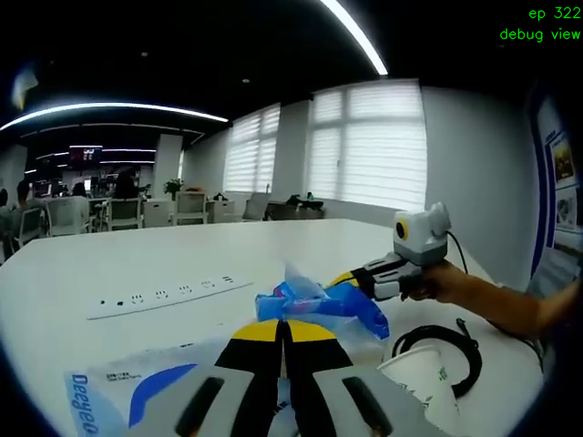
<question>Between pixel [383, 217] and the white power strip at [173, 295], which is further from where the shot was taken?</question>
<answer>pixel [383, 217]</answer>
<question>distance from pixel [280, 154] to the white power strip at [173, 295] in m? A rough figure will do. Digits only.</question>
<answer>3.14</answer>
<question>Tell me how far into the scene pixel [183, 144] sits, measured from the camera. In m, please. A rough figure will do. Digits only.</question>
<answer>4.73</answer>
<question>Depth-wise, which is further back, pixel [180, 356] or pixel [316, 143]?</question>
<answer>pixel [316, 143]</answer>
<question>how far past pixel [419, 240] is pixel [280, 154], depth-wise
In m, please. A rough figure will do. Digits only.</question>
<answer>2.86</answer>
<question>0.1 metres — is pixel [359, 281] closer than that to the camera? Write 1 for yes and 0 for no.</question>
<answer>0</answer>
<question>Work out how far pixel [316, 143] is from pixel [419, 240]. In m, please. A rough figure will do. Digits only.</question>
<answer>2.74</answer>
